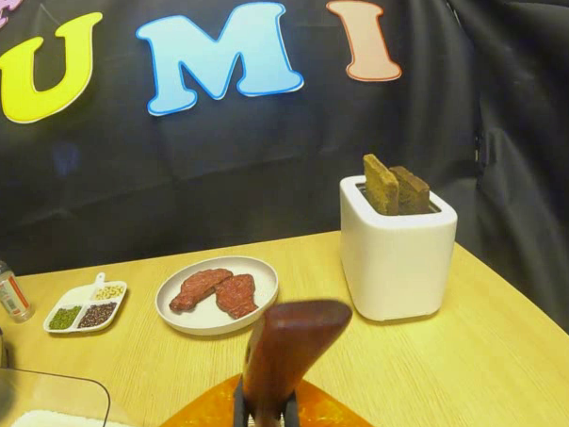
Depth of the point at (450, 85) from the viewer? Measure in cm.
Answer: 67.9 cm
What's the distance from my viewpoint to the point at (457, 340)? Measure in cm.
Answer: 30.5 cm
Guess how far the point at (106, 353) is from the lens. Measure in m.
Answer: 0.340 m
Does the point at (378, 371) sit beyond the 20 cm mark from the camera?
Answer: yes
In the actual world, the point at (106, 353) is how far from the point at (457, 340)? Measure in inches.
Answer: 19.1 in
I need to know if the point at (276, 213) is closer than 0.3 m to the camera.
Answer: no
